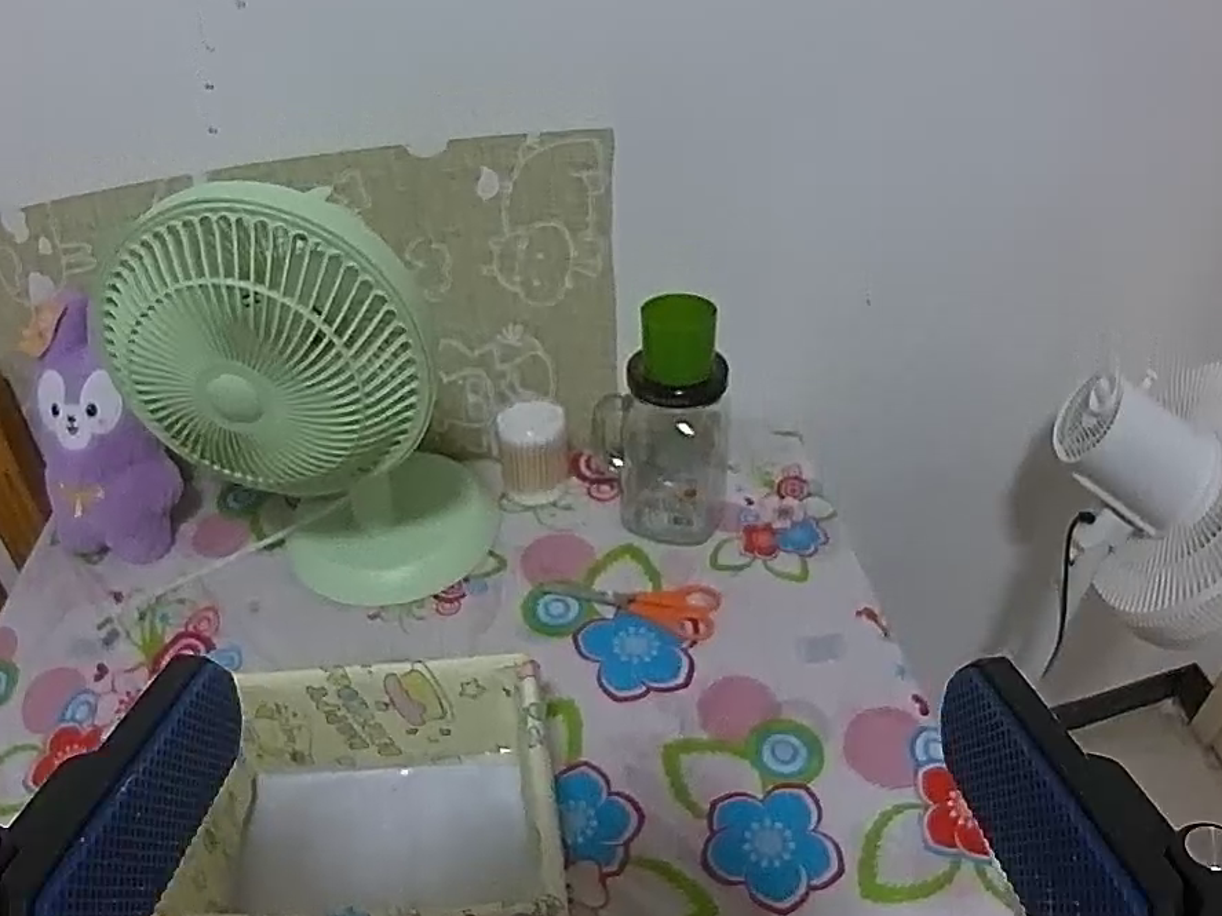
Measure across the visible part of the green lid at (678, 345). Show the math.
Real size ~ 6.3 cm
Edge pixels: (678, 294), (678, 387)
Size in pixels = 387 - 294 = 93 px
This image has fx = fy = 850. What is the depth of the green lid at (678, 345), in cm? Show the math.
Distance = focal length * real size / size in pixels = 850 * 6.3 / 93 = 57.6 cm
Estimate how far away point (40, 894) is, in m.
0.058
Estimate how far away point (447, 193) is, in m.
0.625
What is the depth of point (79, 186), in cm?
57.4
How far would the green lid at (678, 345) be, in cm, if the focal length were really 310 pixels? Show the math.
Distance = focal length * real size / size in pixels = 310 * 6.3 / 93 = 21.0 cm
